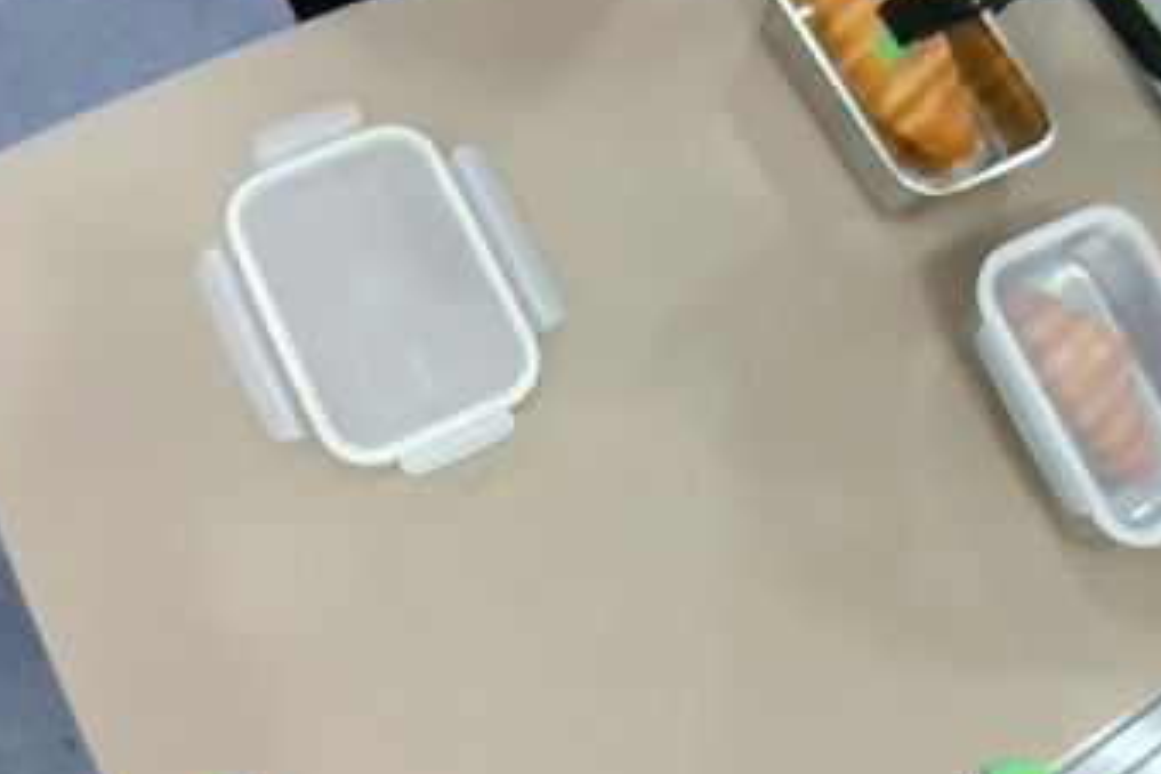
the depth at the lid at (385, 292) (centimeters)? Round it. Approximately 68 cm.
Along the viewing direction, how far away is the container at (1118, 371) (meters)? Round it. 0.72 m or so.
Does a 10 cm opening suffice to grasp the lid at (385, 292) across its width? no
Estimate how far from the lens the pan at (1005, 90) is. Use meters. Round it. Approximately 0.75 m.
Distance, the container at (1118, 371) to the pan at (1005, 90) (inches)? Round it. It's about 8 in.
